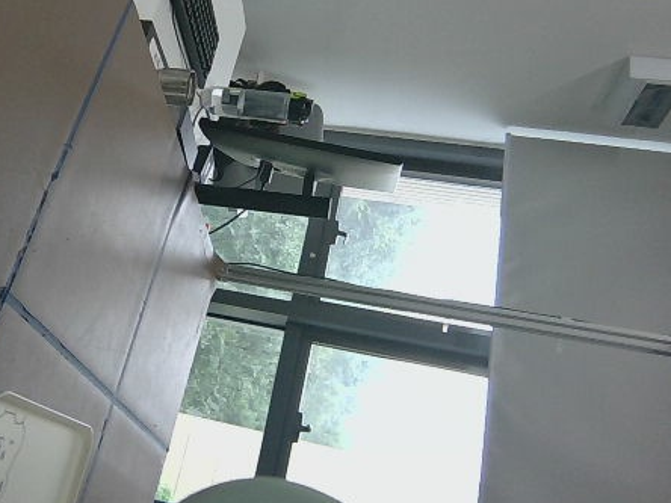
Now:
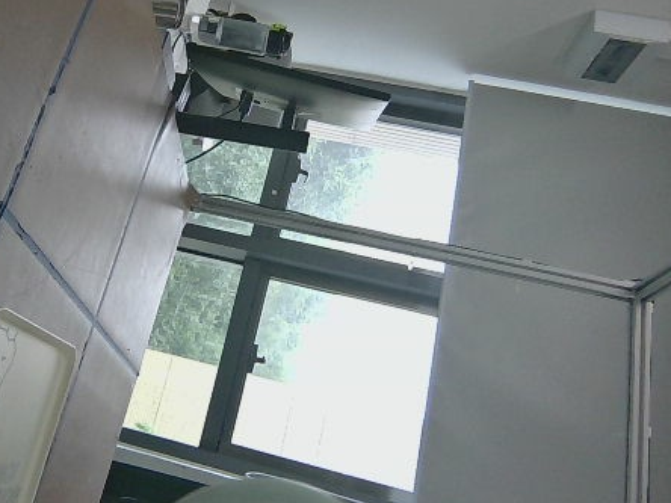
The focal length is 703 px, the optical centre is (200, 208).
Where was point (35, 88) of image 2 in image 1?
[36, 175]
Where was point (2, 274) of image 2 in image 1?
[7, 358]
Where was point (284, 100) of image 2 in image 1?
[303, 168]
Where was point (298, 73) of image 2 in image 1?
[313, 142]
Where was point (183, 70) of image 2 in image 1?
[206, 142]
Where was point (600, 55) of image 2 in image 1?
[639, 100]
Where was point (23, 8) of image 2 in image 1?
[19, 102]
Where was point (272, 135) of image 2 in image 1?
[295, 202]
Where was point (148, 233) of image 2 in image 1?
[171, 306]
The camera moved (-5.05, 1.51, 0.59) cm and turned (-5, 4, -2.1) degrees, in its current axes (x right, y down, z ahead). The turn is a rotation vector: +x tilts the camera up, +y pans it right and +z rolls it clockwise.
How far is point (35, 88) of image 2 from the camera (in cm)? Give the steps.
Same point in image 1: (36, 175)
Lens distortion: small
With the camera's turn undone = (36, 175) rotated by (5, -4, 2.1) degrees = (-16, 105)
Shift in x = -16 - 35 = -51 px
Pixels from centre = -16 - 200 = -216 px
Depth = (focal length · move right - pixels from centre · move ahead) / shift = (703 · (-5.05) - (-216) · 0.59) / (-51) = (-3550.15 - (-127.44)) / (-51) = -3422.71 / (-51) = 67.1 cm
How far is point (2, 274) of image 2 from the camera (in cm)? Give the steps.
Same point in image 1: (7, 358)
Lens distortion: small
With the camera's turn undone = (7, 358) rotated by (5, -4, 2.1) degrees = (-48, 289)
Shift in x = -48 - 2 = -50 px
Pixels from centre = -48 - 200 = -248 px
Depth = (focal length · move right - pixels from centre · move ahead) / shift = (703 · (-5.05) - (-248) · 0.59) / (-50) = (-3550.15 - (-146.32)) / (-50) = -3403.83 / (-50) = 68.1 cm
